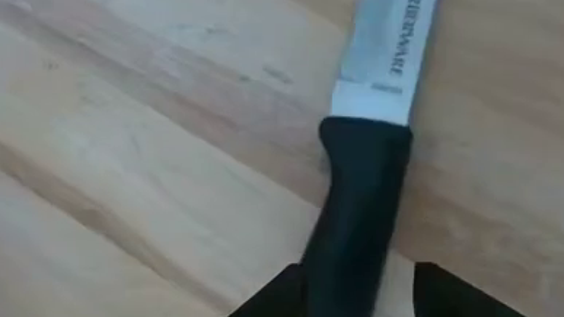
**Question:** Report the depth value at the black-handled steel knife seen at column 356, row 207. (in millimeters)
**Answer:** 119 millimeters.

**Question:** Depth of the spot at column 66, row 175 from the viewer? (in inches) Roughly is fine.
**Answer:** 6 inches.

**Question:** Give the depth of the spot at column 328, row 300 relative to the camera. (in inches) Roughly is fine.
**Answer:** 5 inches.

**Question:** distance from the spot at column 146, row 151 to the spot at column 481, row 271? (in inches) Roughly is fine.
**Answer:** 4 inches.

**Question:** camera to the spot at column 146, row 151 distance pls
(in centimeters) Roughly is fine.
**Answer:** 15 centimeters.

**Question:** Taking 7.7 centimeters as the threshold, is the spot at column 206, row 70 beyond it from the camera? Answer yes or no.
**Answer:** Yes.

